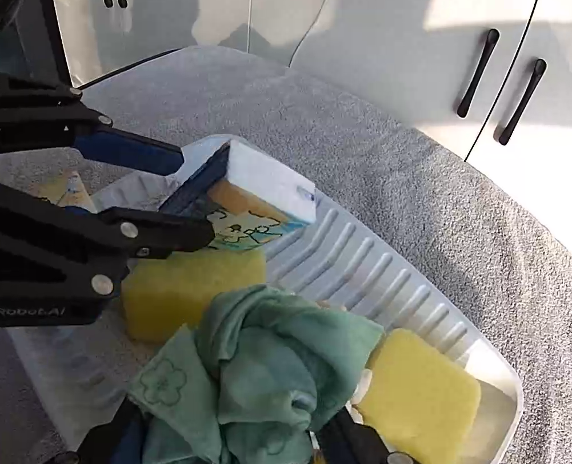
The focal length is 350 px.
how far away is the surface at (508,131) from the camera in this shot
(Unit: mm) 360
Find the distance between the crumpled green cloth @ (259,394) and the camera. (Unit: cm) 8.5
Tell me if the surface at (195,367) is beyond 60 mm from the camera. Yes.
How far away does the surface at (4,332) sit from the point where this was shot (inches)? 6.1
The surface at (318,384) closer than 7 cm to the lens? No.
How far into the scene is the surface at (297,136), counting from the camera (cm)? 31.9
